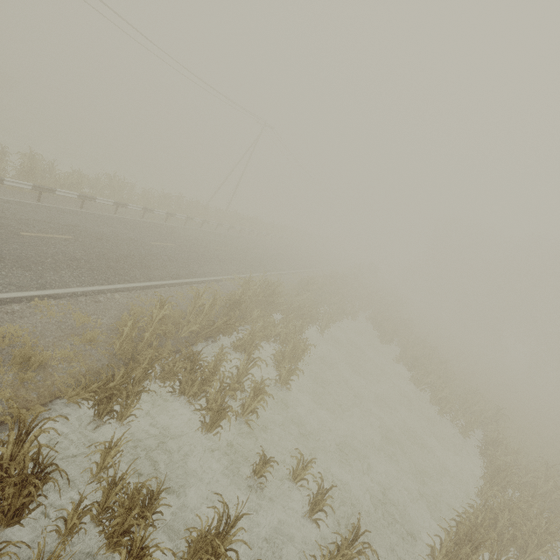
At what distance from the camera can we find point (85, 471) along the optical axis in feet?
19.2

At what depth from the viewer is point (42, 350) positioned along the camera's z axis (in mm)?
7066

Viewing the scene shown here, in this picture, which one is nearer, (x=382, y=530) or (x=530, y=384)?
(x=382, y=530)

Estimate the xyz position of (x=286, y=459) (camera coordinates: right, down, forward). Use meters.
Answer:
(0.21, 5.68, 8.85)

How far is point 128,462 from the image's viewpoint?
6449 mm

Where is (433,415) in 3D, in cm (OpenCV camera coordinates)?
(909, 800, 1658)

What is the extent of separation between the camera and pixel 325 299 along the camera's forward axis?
23094 mm

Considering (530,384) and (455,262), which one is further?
(455,262)

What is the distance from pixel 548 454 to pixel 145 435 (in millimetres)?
24289

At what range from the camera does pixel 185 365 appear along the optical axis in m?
8.59

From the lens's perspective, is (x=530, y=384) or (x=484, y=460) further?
(x=530, y=384)

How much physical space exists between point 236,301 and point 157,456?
6408 millimetres

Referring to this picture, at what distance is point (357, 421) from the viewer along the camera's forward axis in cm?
1255

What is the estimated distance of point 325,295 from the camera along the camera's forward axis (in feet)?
75.9

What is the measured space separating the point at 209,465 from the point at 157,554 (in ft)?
7.23

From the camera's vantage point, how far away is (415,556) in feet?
26.0

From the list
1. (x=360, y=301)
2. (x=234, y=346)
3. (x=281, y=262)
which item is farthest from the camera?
(x=360, y=301)

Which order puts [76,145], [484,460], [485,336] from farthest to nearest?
[485,336] → [76,145] → [484,460]

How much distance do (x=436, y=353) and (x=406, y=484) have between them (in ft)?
45.1
